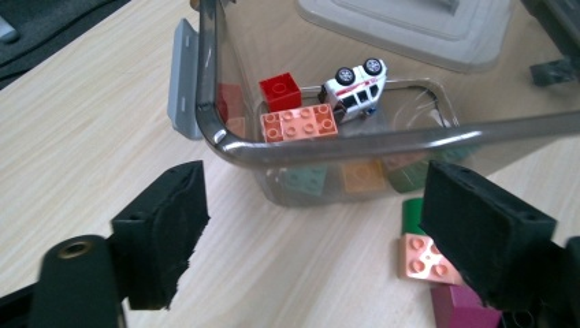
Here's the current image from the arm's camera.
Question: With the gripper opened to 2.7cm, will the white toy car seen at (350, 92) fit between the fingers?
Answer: no

